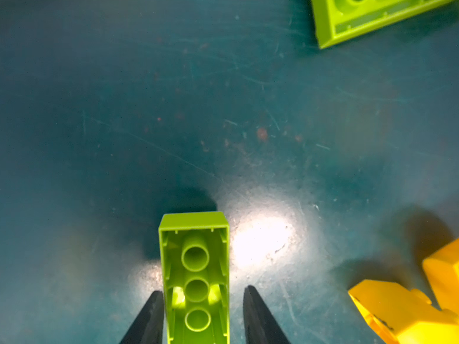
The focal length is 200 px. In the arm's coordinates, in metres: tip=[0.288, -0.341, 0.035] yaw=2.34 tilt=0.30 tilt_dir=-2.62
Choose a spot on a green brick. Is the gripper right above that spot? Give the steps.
Green brick: at (194, 233)
Going straight down, the gripper lands at: (201, 287)
Offset right in the picture ≈ -0.003 m
Offset up in the picture ≈ 0.023 m
Picture right, in the arm's axes = (cos(yaw), sin(yaw)) = (cos(2.34), sin(2.34)) = (-0.696, 0.718)
Picture up, in the arm's axes = (-sin(yaw), cos(yaw)) = (-0.718, -0.696)
Move = offset right * picture right + offset up * picture up = -0.003 * (-0.696, 0.718) + 0.023 * (-0.718, -0.696) = (-0.014, -0.018) m
Target = tip + move = (0.288, -0.341) + (-0.014, -0.018) = (0.274, -0.359) m
Length of the move = sqrt((-0.014)^2 + (-0.018)^2) = 0.023 m
Lined up (within 0.02 m)? 0.023 >= 0.02, so no
